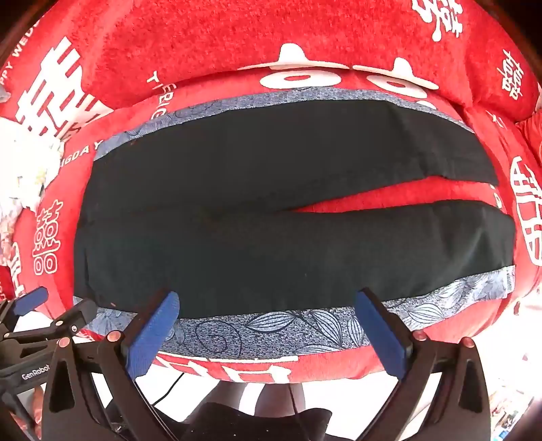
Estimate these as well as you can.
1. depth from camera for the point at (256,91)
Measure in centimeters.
26.1 cm.
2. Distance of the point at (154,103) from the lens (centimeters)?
29.6 cm.
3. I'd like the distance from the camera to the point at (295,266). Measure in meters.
0.172 m.
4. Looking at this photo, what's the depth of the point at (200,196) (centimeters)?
20.9 cm.
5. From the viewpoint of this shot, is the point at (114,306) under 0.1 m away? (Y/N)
N.
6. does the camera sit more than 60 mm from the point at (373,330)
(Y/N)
Y.
